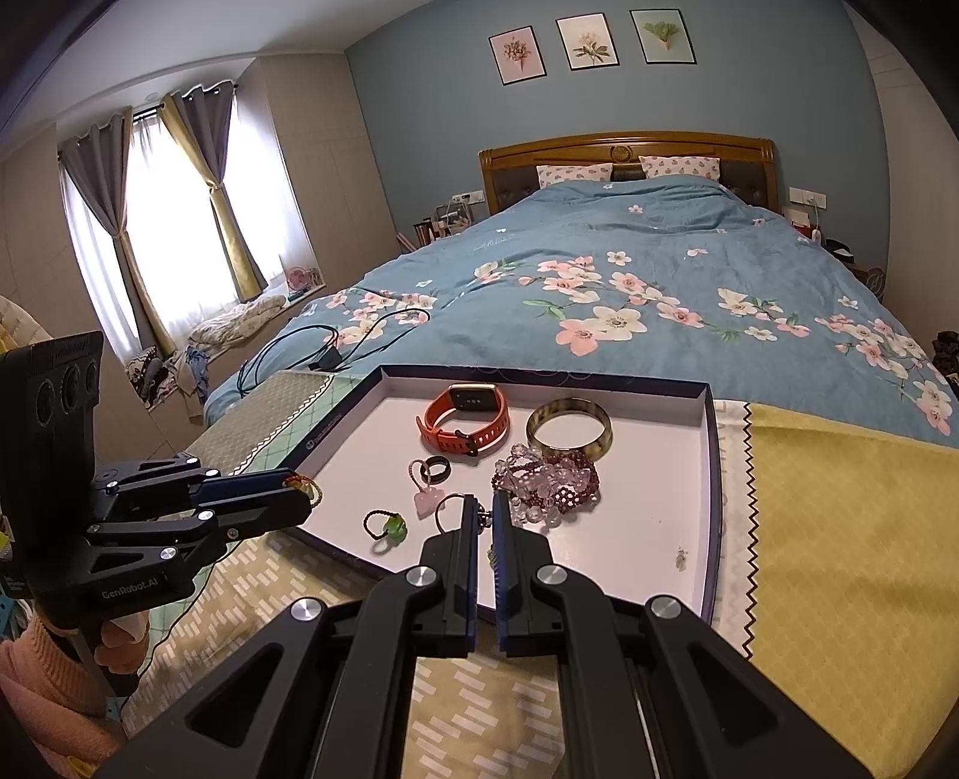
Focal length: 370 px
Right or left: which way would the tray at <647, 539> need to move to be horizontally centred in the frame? left
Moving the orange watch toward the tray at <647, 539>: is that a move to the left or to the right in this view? right
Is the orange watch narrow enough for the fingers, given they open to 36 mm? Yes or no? No.
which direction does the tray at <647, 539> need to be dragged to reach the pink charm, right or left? left
